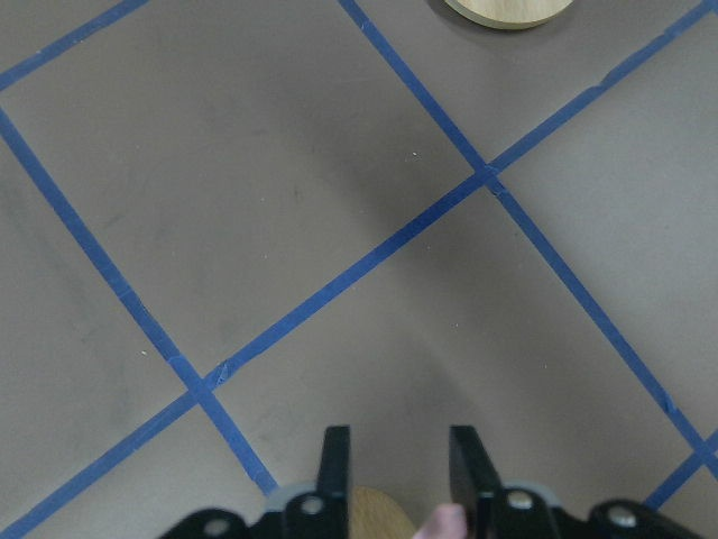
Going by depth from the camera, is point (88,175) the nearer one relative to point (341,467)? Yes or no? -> no
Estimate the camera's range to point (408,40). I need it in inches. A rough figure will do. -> 15 inches
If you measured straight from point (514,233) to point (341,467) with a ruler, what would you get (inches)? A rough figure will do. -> 10 inches
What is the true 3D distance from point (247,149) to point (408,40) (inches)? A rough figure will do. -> 6 inches
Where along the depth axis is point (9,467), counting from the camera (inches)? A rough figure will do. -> 12 inches
